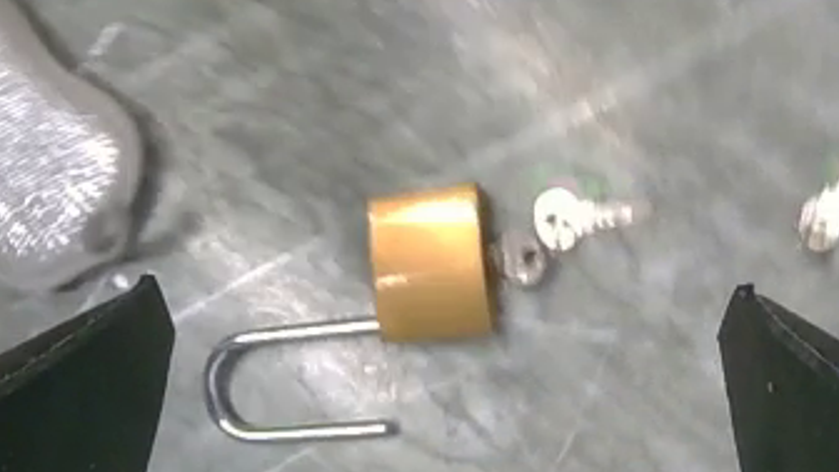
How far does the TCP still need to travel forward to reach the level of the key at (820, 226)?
13.9 centimeters
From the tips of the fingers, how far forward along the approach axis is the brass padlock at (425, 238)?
14.8 centimeters
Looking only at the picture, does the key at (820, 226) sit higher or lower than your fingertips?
higher
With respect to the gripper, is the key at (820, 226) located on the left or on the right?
right
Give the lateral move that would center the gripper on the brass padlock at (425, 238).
left 1.5 centimeters
